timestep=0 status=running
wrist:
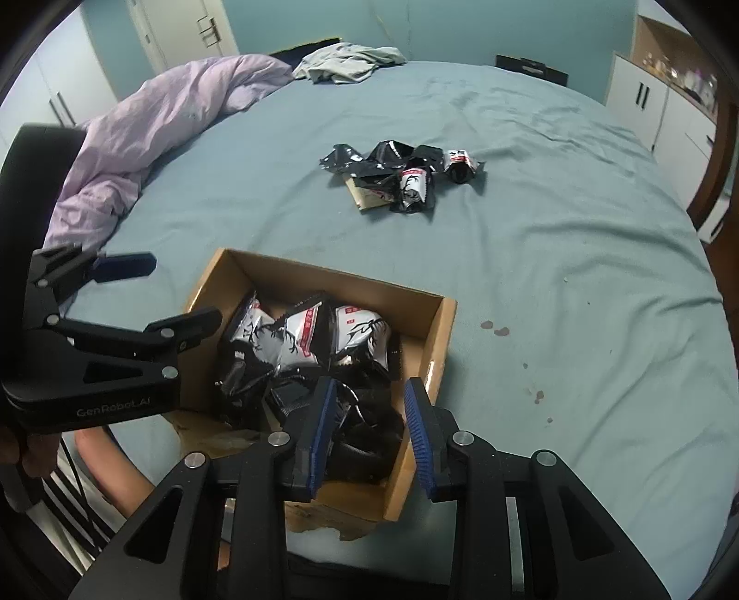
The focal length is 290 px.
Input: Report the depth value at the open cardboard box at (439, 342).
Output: 150 mm
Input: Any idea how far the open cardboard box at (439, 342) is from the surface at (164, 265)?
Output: 356 mm
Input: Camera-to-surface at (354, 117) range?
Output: 423 mm
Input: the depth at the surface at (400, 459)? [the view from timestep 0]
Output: 140 mm
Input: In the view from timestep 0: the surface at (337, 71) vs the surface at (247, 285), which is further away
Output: the surface at (337, 71)
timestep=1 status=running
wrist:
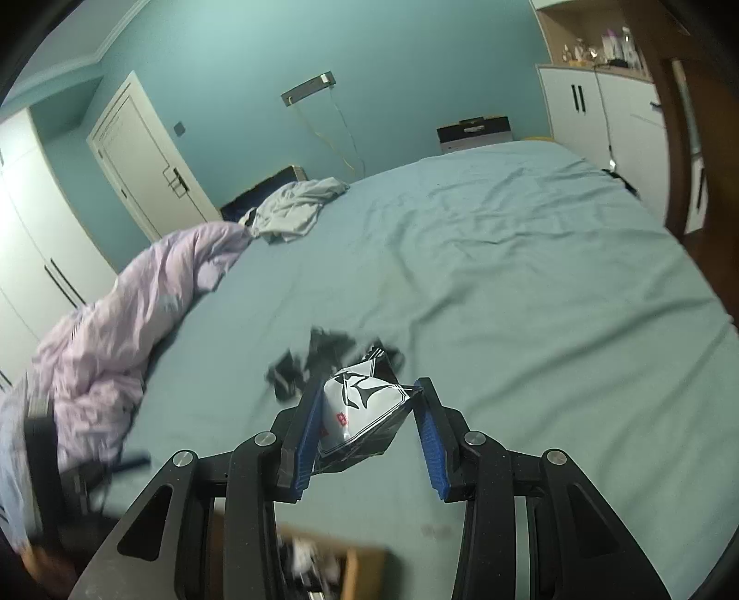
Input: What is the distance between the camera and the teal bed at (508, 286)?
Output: 327 mm
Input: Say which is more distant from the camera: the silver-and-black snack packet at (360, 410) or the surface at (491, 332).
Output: the surface at (491, 332)
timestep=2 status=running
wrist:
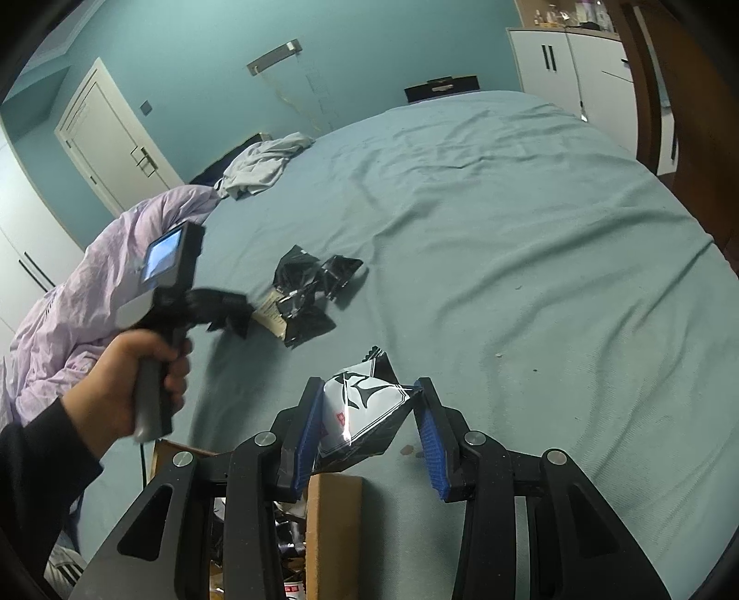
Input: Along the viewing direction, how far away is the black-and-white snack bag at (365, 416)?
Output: 100 mm
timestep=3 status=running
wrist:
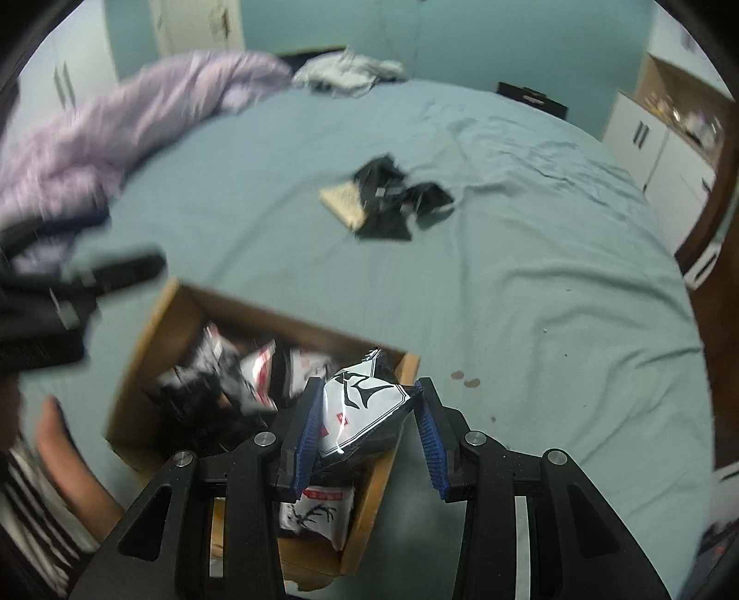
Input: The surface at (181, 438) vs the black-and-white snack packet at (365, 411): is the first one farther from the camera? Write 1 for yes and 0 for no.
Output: 1
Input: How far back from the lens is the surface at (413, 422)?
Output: 196 mm
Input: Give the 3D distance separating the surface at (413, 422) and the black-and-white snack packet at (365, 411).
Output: 108 mm
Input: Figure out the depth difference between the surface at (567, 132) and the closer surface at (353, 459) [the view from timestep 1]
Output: 946 mm
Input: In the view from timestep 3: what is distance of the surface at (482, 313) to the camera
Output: 241 mm
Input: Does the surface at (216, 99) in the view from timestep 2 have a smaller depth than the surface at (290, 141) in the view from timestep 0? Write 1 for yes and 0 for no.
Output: 0
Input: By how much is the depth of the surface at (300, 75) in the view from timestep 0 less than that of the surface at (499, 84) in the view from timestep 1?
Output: 445 mm
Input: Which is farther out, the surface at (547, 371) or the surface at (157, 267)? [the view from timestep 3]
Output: the surface at (547, 371)
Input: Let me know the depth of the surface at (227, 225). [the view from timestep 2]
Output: 603 mm
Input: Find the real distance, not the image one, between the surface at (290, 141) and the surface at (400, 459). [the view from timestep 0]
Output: 479 mm
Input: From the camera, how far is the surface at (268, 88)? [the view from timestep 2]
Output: 1212 mm
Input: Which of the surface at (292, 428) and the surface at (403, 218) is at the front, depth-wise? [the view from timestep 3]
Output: the surface at (292, 428)
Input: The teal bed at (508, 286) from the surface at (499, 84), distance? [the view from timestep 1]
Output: 1559 mm
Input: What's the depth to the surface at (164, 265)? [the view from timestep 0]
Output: 306 mm
